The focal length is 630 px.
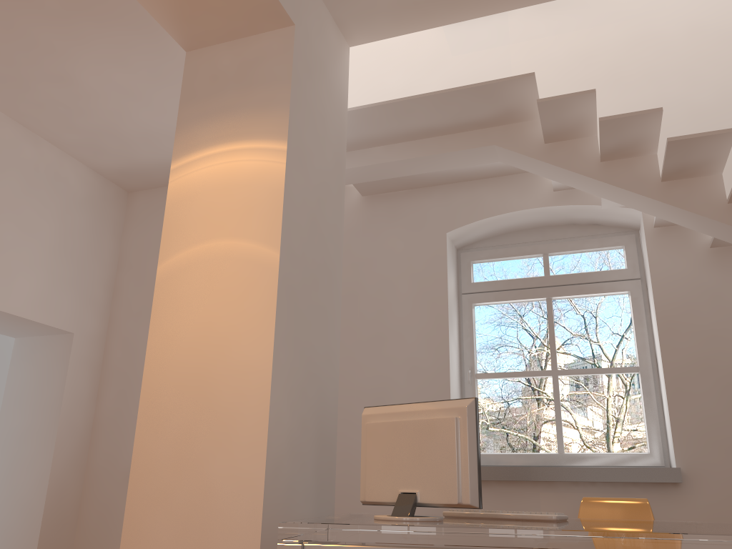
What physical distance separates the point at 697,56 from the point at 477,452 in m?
3.56

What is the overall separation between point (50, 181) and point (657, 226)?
444cm

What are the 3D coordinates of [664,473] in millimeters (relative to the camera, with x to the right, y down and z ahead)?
(1679, 1120, 3566)

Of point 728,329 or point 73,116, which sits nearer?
point 728,329

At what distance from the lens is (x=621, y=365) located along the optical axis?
5.86 meters

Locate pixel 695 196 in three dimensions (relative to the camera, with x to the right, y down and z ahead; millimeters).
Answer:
(1774, -421, 3408)

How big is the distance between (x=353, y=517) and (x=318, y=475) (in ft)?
1.62

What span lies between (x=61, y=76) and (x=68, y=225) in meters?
1.34

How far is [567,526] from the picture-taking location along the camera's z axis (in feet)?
6.52

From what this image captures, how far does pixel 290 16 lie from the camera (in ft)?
10.0

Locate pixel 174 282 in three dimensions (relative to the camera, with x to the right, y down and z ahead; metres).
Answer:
(-0.86, 0.04, 2.85)

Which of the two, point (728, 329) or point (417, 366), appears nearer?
point (728, 329)

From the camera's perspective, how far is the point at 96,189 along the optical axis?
5424 millimetres

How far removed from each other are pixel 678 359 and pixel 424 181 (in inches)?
81.4

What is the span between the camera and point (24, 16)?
3.64 m

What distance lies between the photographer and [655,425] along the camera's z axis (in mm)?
4025

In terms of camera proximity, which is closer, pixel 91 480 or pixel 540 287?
pixel 540 287

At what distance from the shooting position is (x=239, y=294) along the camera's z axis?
271cm

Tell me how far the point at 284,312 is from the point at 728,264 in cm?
283

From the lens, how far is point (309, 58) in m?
3.22

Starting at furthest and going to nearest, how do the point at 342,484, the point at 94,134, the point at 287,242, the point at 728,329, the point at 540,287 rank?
1. the point at 94,134
2. the point at 540,287
3. the point at 342,484
4. the point at 728,329
5. the point at 287,242

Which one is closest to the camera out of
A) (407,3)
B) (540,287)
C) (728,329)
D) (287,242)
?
(287,242)

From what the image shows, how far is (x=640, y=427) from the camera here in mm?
5649
